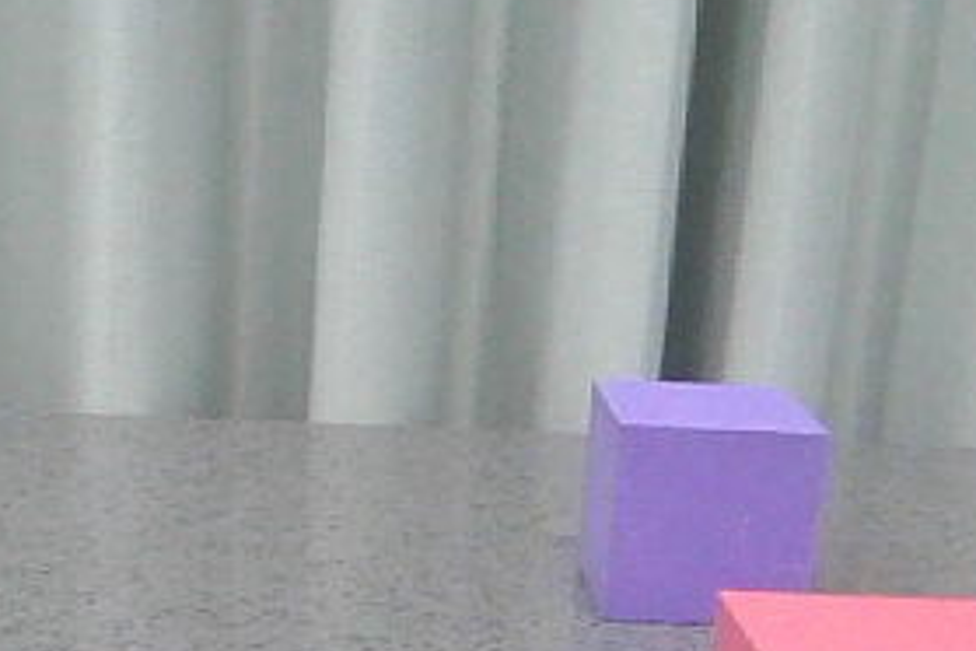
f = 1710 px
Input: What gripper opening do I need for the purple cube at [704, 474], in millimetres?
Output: Roughly 69 millimetres.
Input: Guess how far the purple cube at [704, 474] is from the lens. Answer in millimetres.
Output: Roughly 492 millimetres.
